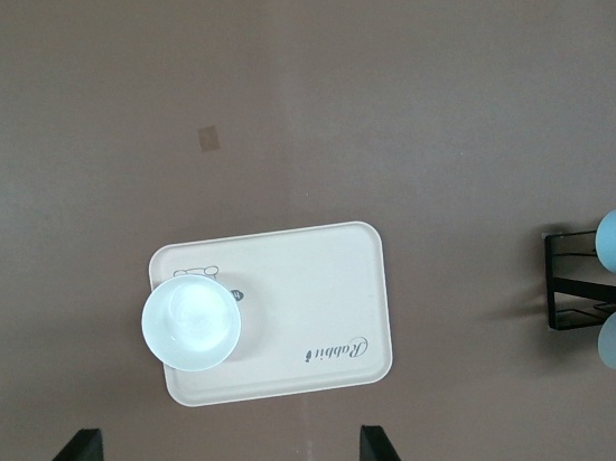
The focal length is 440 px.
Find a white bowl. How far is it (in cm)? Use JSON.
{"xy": [192, 313], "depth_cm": 56.1}
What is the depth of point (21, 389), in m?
0.583
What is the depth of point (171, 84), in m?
0.547
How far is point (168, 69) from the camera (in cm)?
54.5
